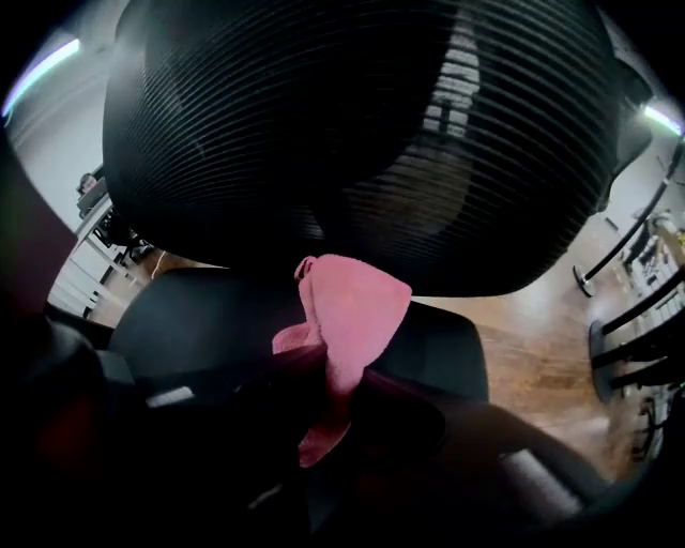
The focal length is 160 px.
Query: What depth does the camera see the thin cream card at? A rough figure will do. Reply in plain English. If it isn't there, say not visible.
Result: not visible
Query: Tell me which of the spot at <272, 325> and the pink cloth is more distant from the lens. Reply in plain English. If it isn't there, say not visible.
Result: The spot at <272, 325> lies farther out.
